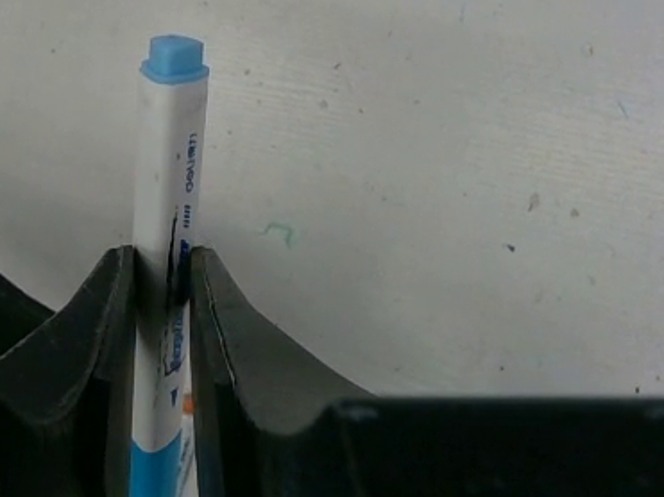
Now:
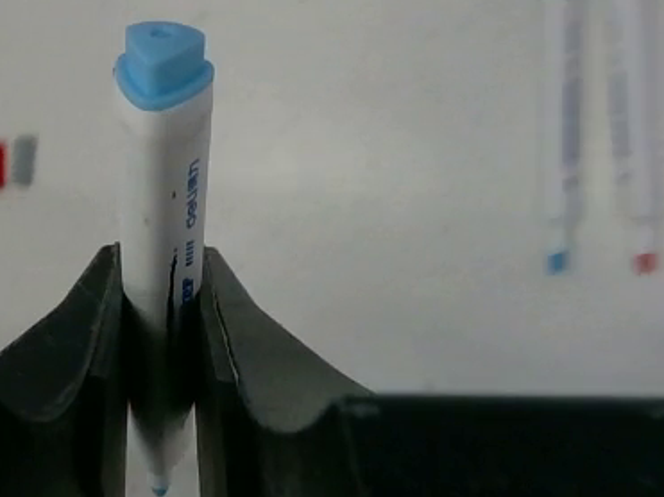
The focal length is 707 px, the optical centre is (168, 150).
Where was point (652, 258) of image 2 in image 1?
out of view
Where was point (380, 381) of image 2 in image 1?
[480, 193]
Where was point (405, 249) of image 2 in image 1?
[537, 64]
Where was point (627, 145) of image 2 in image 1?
out of view
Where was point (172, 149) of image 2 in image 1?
moved
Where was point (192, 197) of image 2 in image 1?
moved
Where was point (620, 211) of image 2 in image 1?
out of view
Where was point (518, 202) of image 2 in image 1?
out of view
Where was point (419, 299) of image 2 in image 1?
[542, 116]
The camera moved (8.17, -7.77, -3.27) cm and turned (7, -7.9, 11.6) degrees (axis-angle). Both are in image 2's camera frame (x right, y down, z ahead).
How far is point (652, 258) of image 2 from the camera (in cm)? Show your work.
Same point in image 1: out of view, so can't triangulate
Depth by eye ≈ 24.7 cm
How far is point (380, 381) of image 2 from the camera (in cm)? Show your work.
Same point in image 1: (480, 193)
Lens distortion: small
Corrected for the turn = (480, 193) rotated by (-7, 7.9, -11.6) degrees = (620, 207)
Shift in x = 620 − 380 = 240 px
Pixels from centre = 620 − 168 = 452 px
Depth = (focal length × move right − pixels from centre × move ahead) / shift = (707 × 8.17 − 452 × (-3.27)) / 240 = (5776.19 − (-1478.04)) / 240 = 7254.23 / 240 = 30.2 cm
